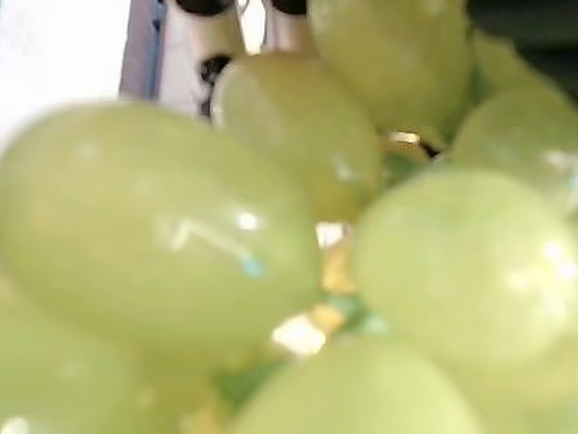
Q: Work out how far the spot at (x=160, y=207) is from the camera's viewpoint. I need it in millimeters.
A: 67 millimeters
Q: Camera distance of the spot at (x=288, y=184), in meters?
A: 0.077 meters
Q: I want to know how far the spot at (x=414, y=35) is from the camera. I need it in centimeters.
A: 8.0 centimeters
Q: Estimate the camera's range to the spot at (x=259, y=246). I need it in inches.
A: 2.8 inches
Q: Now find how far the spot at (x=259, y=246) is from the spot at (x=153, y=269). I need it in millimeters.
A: 16 millimeters
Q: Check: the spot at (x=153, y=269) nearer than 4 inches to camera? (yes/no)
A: yes
